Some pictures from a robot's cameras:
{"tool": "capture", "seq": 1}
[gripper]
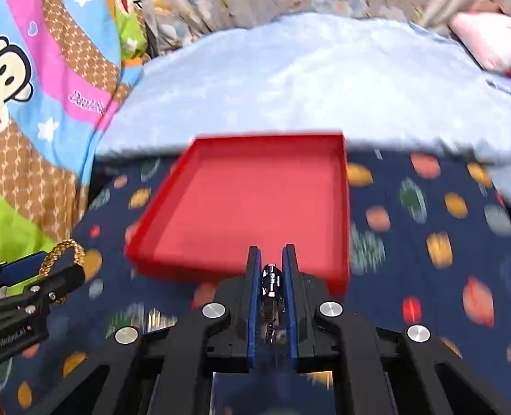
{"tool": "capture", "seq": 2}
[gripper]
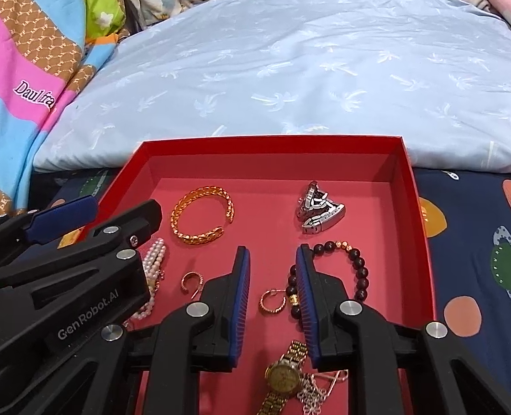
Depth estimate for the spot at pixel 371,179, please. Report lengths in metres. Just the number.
0.230
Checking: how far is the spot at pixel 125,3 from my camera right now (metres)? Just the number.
0.713
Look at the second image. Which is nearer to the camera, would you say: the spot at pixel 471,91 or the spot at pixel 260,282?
spot at pixel 260,282
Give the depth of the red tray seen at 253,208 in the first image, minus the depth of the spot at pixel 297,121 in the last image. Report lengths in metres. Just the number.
0.124
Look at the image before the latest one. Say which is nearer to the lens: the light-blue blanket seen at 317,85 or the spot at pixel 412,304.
spot at pixel 412,304
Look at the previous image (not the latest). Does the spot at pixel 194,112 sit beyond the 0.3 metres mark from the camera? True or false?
True
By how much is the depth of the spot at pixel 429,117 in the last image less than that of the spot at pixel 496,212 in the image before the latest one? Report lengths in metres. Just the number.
0.061
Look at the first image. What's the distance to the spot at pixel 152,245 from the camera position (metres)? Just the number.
0.354
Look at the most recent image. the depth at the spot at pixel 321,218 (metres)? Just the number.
0.209
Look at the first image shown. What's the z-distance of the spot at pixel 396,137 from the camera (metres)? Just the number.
0.395
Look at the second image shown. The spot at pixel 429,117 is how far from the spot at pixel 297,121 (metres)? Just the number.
0.135
